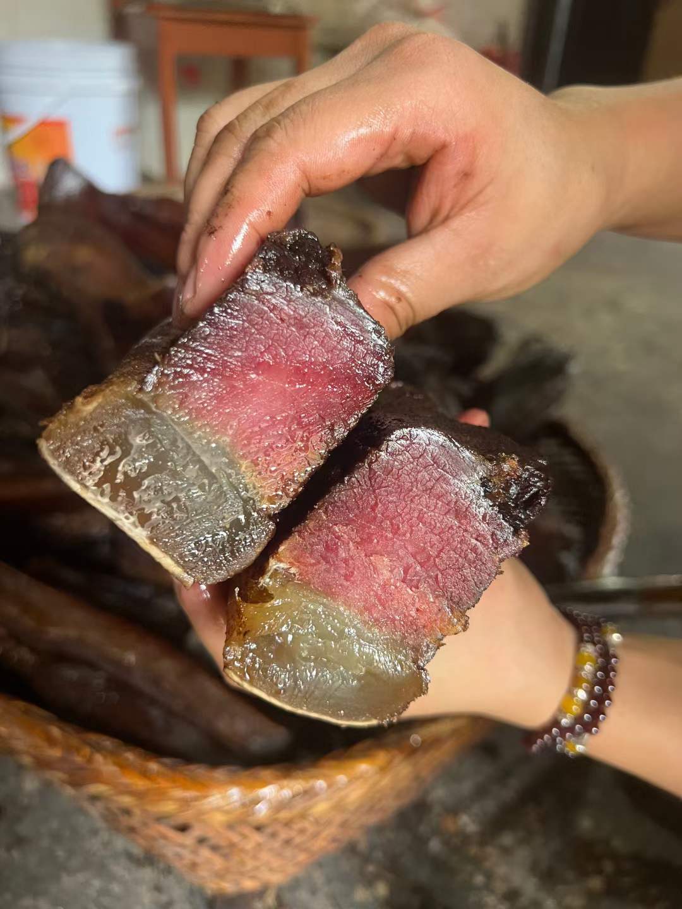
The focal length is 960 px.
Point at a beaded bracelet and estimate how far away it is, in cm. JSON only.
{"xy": [584, 687], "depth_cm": 28.8}
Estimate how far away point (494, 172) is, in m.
0.262
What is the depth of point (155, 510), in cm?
20.8
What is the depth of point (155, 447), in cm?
20.8
